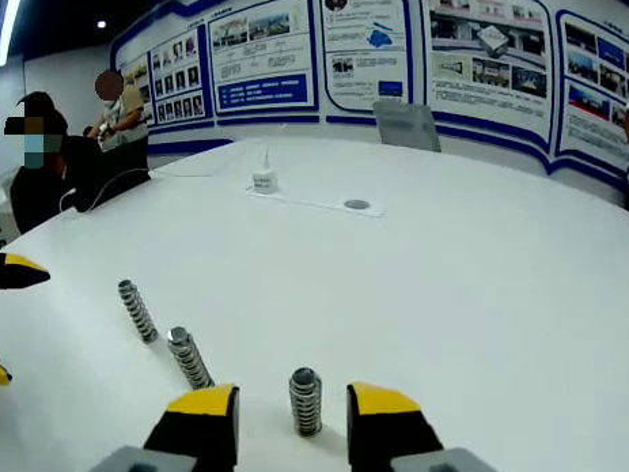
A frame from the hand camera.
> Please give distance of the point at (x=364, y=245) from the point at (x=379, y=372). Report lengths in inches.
about 7.0in
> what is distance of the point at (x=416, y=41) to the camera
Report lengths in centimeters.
about 157.8cm
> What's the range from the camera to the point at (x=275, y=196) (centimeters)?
about 49.5cm
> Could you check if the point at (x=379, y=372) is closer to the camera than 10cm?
no
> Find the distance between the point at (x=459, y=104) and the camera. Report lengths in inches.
about 65.3in
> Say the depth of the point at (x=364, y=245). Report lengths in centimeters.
about 34.0cm
